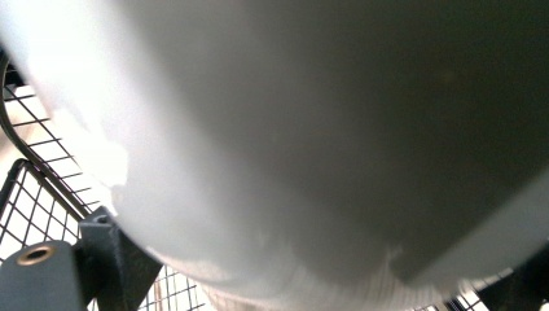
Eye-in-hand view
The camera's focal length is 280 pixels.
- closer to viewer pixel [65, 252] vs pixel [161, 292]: pixel [65, 252]
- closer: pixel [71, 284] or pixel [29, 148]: pixel [71, 284]
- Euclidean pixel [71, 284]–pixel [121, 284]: 14 mm
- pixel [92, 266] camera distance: 66 mm
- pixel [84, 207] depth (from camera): 177 mm
